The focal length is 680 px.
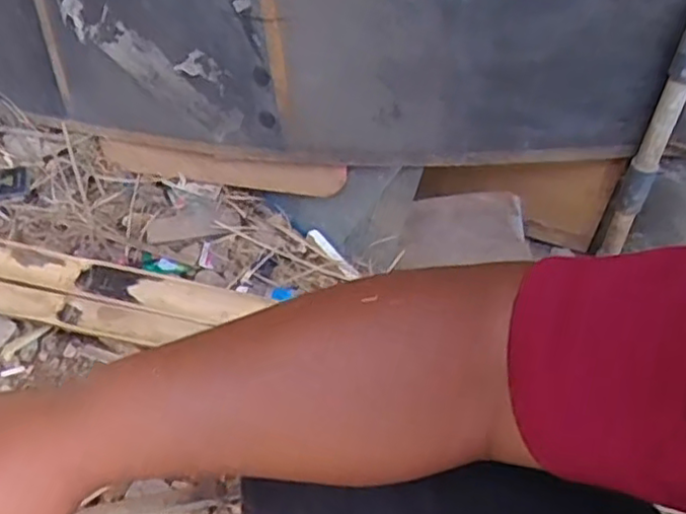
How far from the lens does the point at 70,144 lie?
1169mm

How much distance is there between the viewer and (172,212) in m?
1.079

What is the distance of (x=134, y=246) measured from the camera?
1.031m

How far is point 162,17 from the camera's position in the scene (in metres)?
0.948

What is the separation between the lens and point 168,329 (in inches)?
36.16

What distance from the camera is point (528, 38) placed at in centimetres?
83.6

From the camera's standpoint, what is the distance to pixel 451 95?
88.5 cm

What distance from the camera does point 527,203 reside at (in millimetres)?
1011

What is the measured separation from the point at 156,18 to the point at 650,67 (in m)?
0.662

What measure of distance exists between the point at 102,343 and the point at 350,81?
0.492 m

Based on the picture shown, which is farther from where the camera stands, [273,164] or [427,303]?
[273,164]

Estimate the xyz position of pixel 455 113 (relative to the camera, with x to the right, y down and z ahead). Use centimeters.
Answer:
(14.8, -18.9, 90.0)

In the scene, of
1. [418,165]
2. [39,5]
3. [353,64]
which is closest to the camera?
[353,64]

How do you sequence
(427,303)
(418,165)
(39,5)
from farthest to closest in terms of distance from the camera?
1. (39,5)
2. (418,165)
3. (427,303)

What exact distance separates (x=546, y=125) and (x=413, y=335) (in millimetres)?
663

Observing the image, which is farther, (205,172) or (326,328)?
(205,172)

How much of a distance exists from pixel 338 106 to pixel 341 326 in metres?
0.643

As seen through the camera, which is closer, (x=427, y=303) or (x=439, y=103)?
(x=427, y=303)

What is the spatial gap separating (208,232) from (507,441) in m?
0.763

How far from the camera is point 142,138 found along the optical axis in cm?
109.7

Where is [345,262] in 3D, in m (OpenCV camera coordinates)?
(0.003, 0.008, 1.033)

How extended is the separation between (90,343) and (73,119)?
42.9cm

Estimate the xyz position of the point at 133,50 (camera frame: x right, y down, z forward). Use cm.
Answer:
(-30.6, -30.2, 100.0)
